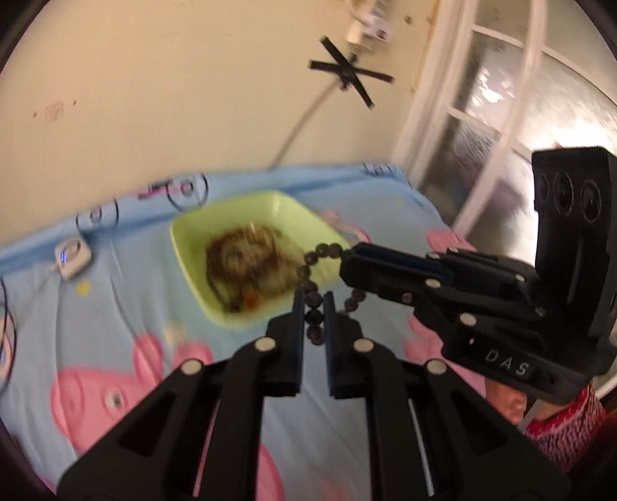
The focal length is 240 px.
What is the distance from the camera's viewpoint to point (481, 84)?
38.0 centimetres

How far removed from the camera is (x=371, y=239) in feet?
1.27

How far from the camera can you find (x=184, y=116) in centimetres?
27.9

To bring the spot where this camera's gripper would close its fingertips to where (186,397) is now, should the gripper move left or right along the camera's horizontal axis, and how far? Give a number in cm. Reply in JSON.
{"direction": "left", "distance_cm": 3.6}

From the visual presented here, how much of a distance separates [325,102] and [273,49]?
154mm

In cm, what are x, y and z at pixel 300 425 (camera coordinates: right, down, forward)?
(-1.0, 15.9, 16.5)

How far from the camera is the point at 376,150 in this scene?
22.51 inches

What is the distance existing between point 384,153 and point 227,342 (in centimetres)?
59.1

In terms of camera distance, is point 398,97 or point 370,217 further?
point 398,97

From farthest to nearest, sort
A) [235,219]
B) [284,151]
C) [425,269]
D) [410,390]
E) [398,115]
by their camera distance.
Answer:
[398,115]
[284,151]
[235,219]
[425,269]
[410,390]

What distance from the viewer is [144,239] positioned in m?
0.28

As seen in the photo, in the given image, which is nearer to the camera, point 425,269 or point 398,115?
point 425,269

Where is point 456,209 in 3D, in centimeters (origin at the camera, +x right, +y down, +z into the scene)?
(40.6, -9.9, 57.5)

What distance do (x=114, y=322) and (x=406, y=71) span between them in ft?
2.39

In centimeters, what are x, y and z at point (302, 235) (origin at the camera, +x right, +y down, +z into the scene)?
(-1.3, -1.3, 32.8)

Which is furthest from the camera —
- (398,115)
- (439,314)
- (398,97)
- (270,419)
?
(398,115)

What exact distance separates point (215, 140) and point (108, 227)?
0.724 ft

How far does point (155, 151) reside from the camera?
11.19 inches

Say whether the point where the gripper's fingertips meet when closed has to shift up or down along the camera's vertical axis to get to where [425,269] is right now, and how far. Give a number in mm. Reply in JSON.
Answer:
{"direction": "up", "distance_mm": 22}

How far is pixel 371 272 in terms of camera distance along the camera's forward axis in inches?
4.75

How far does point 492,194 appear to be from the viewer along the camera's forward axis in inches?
17.47

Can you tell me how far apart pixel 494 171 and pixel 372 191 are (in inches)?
12.16

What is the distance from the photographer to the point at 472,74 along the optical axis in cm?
38.6

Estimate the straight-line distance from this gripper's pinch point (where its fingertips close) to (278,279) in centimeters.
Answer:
15.3

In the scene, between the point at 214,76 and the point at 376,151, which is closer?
the point at 214,76

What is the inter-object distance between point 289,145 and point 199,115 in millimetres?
183

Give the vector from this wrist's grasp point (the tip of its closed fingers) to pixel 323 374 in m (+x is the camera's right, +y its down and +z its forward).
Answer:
(0.012, 0.091, 0.077)
